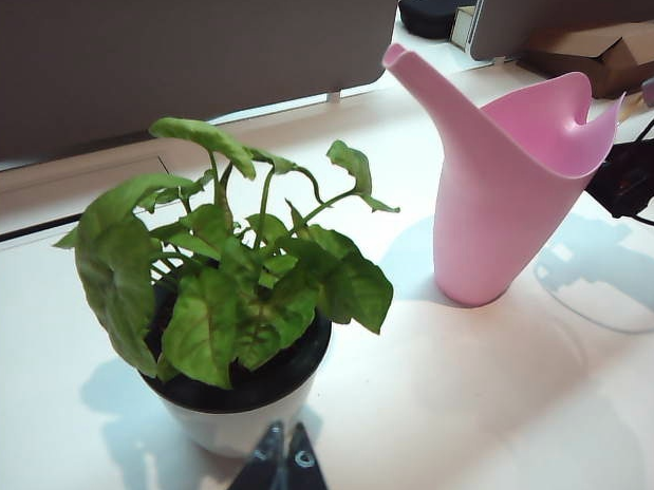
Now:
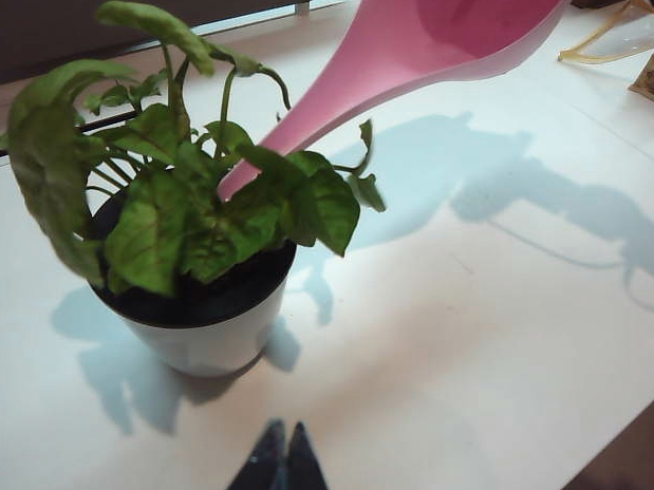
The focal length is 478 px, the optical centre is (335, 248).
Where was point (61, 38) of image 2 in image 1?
[112, 121]
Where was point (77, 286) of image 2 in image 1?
[107, 359]
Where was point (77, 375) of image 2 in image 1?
[103, 451]
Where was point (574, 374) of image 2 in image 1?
[604, 470]
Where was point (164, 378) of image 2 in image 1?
[187, 458]
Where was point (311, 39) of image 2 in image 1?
[339, 124]
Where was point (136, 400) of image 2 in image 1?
[159, 480]
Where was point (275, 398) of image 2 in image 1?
hidden
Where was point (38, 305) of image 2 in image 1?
[71, 377]
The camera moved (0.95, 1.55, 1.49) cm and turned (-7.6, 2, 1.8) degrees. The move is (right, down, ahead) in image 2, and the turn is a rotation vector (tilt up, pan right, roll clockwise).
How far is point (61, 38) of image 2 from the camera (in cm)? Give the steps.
Same point in image 1: (112, 121)
Lens distortion: small
Without the rotation = (112, 121) rotated by (7.6, -2, -1.8) degrees = (75, 55)
Parallax in y = 55 - 38 = 17 px
Pixels from centre = 55 - 248 = -193 px
Depth = (focal length * move down - pixels from centre * move ahead) / parallax = (478 * 1.55 - (-193) * 1.49) / 17 = (740.9 - (-287.57)) / 17 = 1028.47 / 17 = 60.5 cm
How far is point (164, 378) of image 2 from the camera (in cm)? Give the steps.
Same point in image 1: (187, 458)
Lens distortion: small
Without the rotation = (187, 458) rotated by (7.6, -2, -1.8) degrees = (182, 392)
Parallax in x = 182 - 164 = 18 px
Pixels from centre = 182 - 335 = -153 px
Depth = (focal length * move right - pixels from centre * move ahead) / parallax = (478 * 0.95 - (-153) * 1.49) / 18 = (454.1 - (-227.97)) / 18 = 682.07 / 18 = 37.9 cm
